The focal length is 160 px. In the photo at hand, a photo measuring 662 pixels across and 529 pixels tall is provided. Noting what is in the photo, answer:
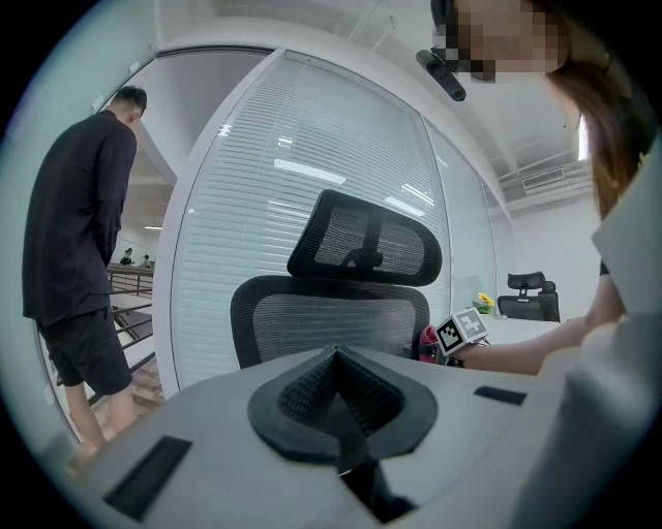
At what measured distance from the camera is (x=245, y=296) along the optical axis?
0.849 ft

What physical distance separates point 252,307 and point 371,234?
0.27 meters

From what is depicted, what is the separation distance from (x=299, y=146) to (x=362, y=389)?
0.63 meters

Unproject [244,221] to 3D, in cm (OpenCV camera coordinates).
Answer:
(-22.8, -11.4, 36.9)

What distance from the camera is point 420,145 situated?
793 millimetres

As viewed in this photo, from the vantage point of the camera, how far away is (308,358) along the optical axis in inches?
3.56

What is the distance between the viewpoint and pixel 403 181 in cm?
64.6

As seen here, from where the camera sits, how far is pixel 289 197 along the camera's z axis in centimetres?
42.4

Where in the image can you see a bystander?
[83, 239]

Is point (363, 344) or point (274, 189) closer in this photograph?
point (363, 344)

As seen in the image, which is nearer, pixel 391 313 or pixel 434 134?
pixel 391 313

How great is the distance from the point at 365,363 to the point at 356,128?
850 millimetres

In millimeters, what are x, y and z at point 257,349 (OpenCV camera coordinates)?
(-139, 158, 252)

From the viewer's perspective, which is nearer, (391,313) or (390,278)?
(390,278)

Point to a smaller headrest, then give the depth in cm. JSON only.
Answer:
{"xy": [367, 239], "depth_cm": 30.5}

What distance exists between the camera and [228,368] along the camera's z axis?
303 mm

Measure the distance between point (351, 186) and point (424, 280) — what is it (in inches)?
15.52

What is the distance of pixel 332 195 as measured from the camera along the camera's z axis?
0.26m

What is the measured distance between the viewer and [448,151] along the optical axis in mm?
962
